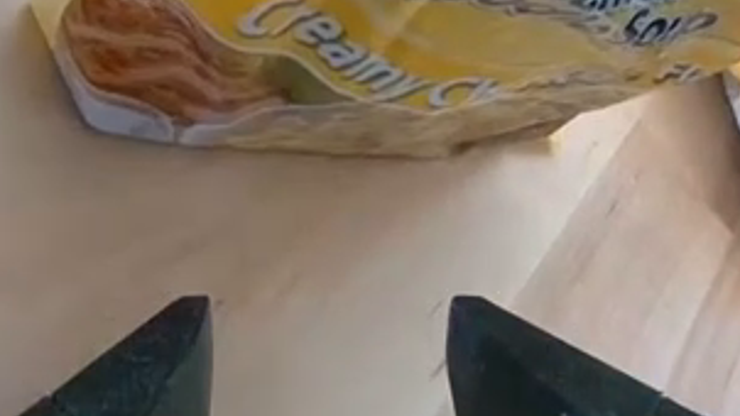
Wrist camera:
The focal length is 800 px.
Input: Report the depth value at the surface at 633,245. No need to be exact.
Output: 0.22 m
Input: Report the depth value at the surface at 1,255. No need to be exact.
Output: 0.12 m
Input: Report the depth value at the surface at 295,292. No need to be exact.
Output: 0.15 m
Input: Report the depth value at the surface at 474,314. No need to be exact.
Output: 0.10 m
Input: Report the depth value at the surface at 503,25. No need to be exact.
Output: 0.11 m
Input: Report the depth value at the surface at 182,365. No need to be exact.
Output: 0.08 m
